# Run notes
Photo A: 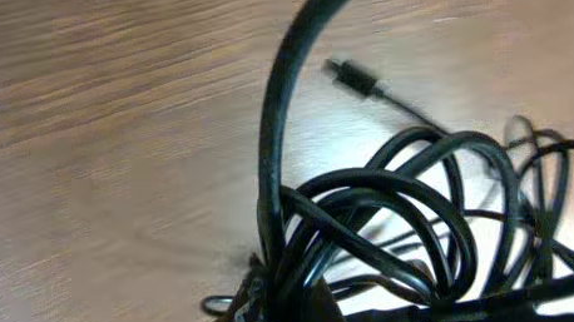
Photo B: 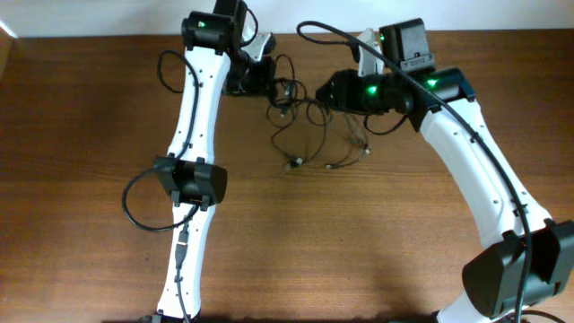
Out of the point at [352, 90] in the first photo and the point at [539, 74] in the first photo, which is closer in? the point at [352, 90] in the first photo
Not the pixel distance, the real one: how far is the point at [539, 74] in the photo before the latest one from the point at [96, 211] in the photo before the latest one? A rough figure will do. 37 centimetres
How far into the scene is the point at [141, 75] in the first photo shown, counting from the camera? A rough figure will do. 20 centimetres
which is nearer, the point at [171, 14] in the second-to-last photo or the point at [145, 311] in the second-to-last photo the point at [171, 14] in the second-to-last photo
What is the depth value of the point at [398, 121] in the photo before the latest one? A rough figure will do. 29 centimetres
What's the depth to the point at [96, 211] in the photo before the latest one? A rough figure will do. 21 centimetres
